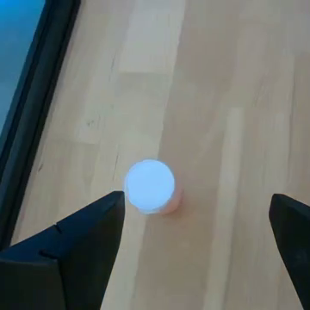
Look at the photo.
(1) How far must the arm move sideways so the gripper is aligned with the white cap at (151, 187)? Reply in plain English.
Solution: Roughly 0.021 m to the left for the white cap at (151, 187).
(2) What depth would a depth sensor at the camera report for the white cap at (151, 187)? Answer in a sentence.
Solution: It's about 0.140 m away.
